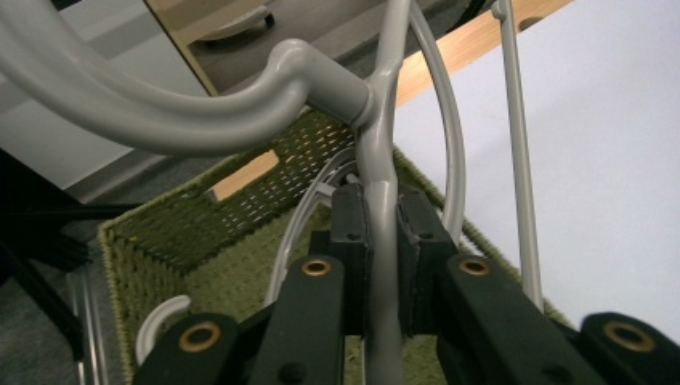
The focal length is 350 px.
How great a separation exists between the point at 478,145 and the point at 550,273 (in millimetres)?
165

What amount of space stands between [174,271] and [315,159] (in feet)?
0.657

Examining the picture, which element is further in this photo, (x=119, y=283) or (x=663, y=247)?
(x=663, y=247)

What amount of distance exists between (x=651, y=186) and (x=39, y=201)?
57.96 inches

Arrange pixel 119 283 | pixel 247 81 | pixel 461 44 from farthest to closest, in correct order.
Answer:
pixel 247 81
pixel 461 44
pixel 119 283

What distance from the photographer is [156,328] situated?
256mm

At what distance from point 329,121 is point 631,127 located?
0.337 meters

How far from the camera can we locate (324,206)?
0.408m

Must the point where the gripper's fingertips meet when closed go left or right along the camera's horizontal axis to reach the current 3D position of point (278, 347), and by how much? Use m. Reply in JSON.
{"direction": "left", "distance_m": 0.019}

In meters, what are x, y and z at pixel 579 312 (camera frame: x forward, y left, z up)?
(0.303, -0.210, -0.105)

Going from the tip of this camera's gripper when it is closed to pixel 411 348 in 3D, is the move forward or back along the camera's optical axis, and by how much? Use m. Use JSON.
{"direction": "forward", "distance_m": 0.198}

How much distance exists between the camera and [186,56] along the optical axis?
1.253 meters

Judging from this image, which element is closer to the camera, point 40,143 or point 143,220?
point 143,220

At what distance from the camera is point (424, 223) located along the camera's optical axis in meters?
0.084

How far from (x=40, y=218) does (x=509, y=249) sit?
4.373ft

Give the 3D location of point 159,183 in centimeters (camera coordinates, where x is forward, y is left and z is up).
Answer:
(135.7, 70.8, 3.4)

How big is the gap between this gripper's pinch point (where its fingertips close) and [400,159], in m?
0.181

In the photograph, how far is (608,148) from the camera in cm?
37.9

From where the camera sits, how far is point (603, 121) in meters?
0.399

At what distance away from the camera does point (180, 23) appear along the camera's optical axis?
3.900 ft

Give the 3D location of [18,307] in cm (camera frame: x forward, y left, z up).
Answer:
(115.9, 107.9, -38.4)

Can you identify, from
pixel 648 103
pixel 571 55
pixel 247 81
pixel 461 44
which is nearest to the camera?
pixel 648 103

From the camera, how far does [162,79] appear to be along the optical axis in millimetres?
1256

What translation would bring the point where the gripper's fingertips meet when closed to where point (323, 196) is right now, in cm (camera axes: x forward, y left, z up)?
(26.2, 2.8, 0.3)

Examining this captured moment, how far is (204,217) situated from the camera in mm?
370

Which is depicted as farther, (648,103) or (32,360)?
(32,360)

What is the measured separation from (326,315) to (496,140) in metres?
0.412
